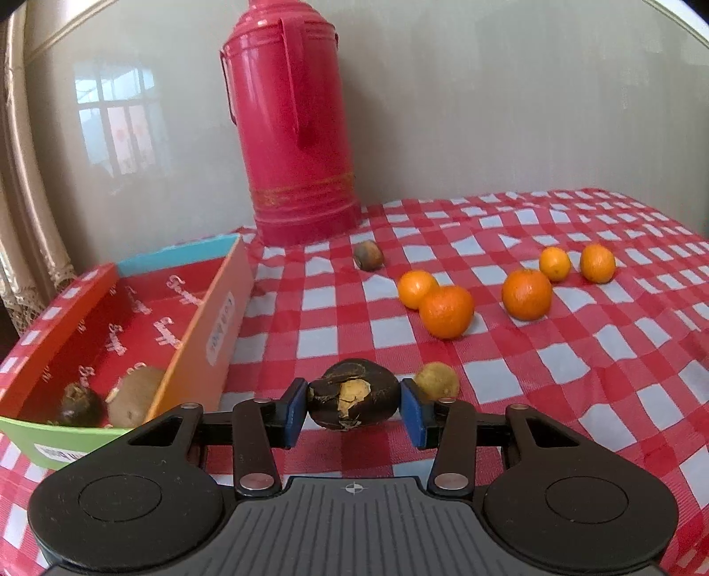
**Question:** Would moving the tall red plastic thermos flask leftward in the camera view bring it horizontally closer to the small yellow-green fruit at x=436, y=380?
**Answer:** no

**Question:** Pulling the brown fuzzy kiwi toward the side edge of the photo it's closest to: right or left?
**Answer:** left

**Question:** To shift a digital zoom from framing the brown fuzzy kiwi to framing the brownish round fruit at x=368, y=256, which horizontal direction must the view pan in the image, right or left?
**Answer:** right

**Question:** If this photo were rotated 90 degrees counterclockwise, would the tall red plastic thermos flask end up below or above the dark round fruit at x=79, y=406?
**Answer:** above

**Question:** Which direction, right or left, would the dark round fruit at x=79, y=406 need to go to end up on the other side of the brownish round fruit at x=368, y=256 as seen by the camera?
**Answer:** right

